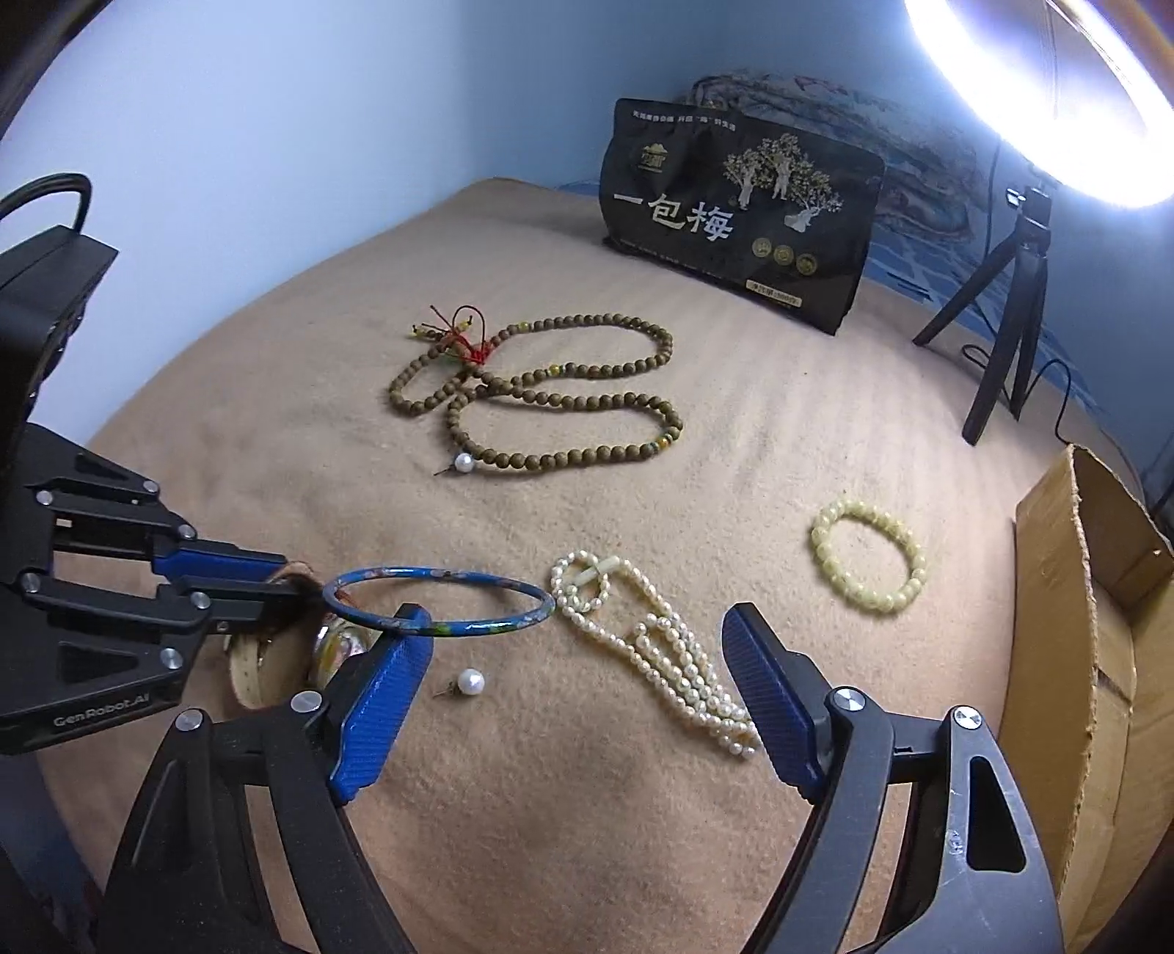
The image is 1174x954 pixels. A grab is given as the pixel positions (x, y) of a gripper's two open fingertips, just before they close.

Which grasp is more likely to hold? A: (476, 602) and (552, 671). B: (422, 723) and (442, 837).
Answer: A

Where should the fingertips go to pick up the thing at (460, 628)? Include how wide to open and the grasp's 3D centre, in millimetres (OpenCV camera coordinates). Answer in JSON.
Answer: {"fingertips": [[485, 609], [542, 666]], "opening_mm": 27, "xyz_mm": [-20, 47, 135]}

